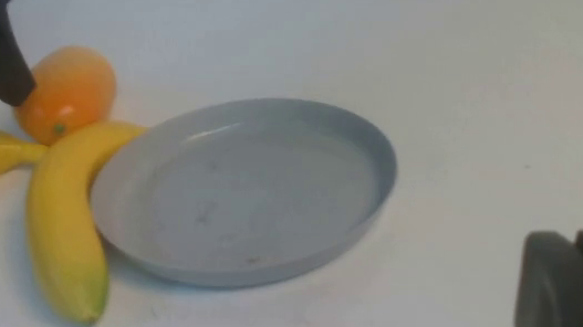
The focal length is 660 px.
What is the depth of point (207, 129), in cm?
43.4
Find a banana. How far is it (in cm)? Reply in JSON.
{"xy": [68, 255], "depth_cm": 31.4}
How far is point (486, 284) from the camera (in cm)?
32.2
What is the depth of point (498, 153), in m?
0.417
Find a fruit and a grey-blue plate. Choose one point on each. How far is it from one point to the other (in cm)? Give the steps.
Fruit: at (72, 97), depth ≈ 42.4 cm
Grey-blue plate: at (245, 193), depth ≈ 38.5 cm
Difference across the image ≈ 12.7 cm
Depth difference = 42.4 - 38.5 = 3.9 cm
Straight-line distance = √(difference across the image² + depth difference²) = √(12.7² + 3.9²) = 13.3 cm
